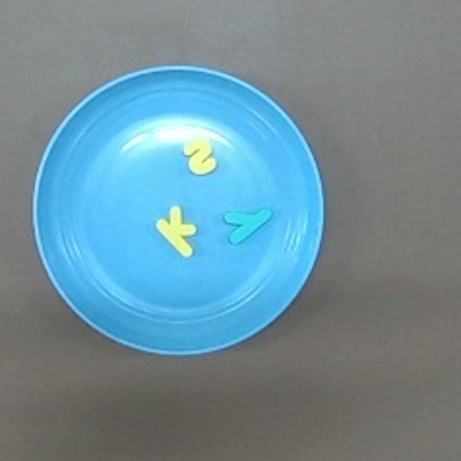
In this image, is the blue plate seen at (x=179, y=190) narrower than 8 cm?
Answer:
nope
